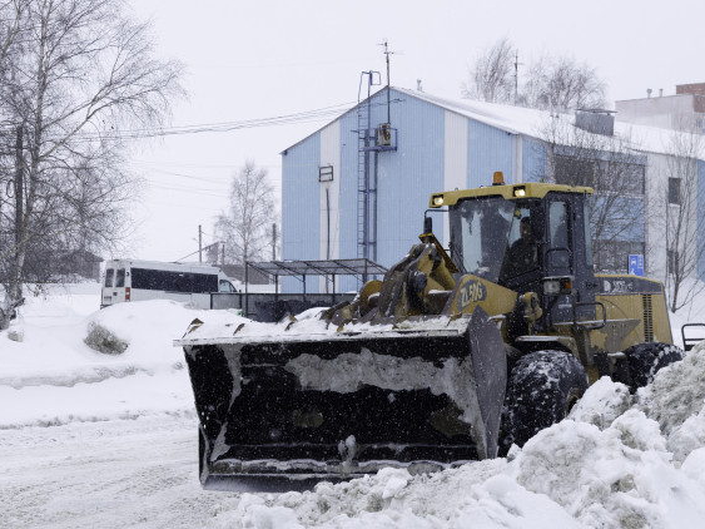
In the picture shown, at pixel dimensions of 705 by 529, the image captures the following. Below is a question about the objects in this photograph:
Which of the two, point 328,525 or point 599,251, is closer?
point 328,525

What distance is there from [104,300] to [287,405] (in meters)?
28.6

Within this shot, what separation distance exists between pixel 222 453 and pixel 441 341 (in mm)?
1686

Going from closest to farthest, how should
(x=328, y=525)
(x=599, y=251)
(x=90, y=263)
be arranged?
1. (x=328, y=525)
2. (x=90, y=263)
3. (x=599, y=251)

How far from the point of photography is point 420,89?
37.8 meters

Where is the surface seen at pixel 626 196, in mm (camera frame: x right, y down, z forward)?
(8144, -2026, 28225)

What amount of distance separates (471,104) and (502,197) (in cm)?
2876

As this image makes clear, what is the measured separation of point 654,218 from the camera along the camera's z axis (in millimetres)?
33934

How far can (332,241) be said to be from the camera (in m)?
35.5

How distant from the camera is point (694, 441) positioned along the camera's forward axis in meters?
4.90

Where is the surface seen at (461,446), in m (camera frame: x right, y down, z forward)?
(0.66, 1.11, 5.79)

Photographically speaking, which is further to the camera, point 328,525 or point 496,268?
point 496,268

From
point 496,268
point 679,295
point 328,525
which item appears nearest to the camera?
point 328,525

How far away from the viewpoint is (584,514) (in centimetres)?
383

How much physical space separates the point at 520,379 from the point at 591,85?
5073 centimetres

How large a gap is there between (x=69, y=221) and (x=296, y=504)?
46.5ft

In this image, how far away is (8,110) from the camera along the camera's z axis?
17.5m

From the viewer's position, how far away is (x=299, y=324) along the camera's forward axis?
20.1 ft

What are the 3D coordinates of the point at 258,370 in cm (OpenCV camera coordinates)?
(-62, 70, 631)

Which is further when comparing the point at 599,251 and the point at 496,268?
the point at 599,251

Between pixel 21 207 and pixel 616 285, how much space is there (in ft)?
41.6

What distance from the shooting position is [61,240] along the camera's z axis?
18066mm

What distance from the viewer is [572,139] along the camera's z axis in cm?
2828
